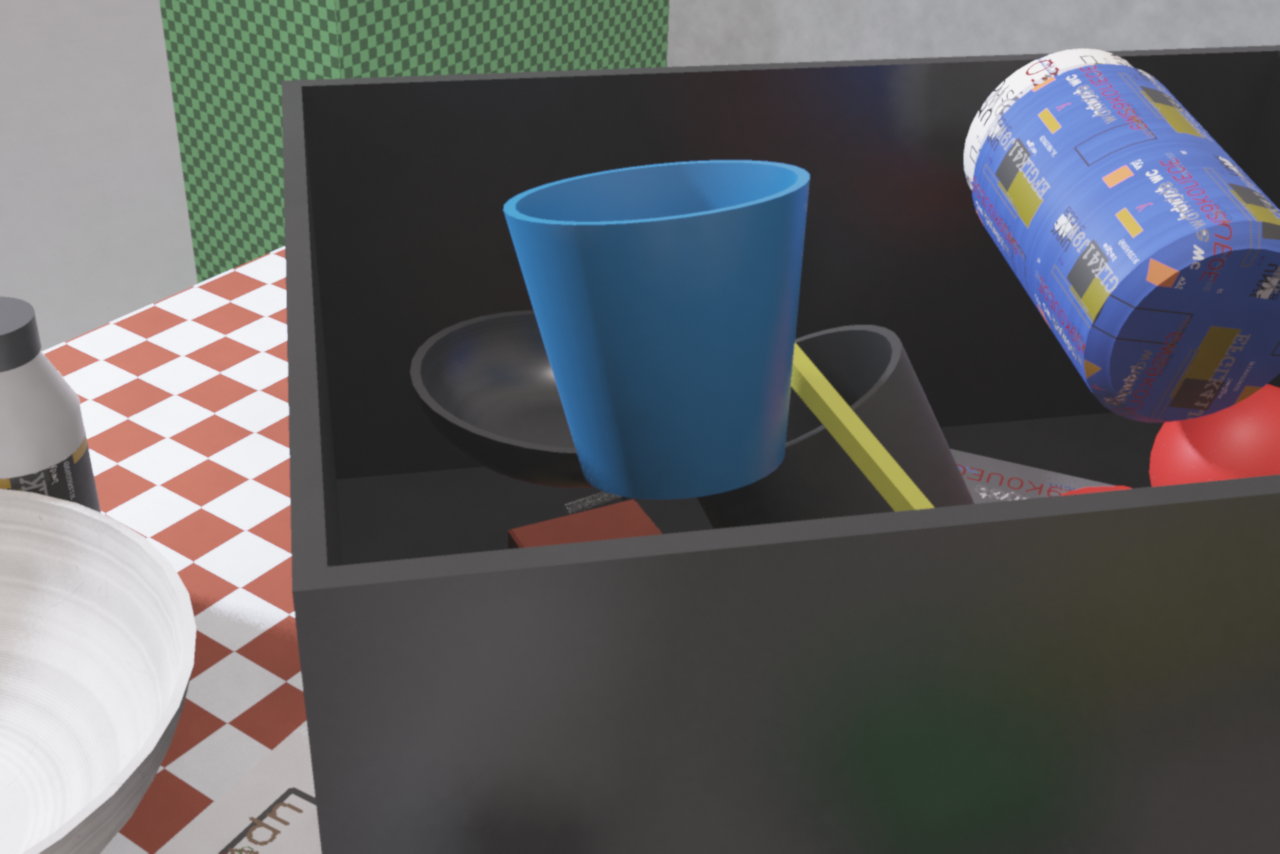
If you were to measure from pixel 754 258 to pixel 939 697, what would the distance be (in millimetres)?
112

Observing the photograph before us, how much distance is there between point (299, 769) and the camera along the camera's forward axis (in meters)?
0.479

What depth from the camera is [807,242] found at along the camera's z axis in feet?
1.982

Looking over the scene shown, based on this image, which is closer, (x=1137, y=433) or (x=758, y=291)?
(x=758, y=291)

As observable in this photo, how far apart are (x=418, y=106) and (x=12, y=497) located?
19.4 cm

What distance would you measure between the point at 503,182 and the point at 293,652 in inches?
7.46

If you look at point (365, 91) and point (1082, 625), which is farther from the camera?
point (365, 91)

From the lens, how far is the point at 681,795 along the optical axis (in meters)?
0.335

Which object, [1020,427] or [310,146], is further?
[1020,427]

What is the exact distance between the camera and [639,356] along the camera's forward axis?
0.366m

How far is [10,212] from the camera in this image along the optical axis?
288.2cm

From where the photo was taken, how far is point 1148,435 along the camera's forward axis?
2.188ft

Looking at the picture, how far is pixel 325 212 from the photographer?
1.822ft

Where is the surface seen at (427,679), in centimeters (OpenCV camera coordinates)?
(-4.3, 5.1, 30.2)

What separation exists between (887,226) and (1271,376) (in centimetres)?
17.1

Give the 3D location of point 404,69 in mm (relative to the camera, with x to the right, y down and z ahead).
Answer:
(-315, -478, 1998)

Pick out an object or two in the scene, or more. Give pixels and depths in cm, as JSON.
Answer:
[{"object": "cup", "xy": [669, 317], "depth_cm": 36.1}]

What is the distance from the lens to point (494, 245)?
57.6 centimetres
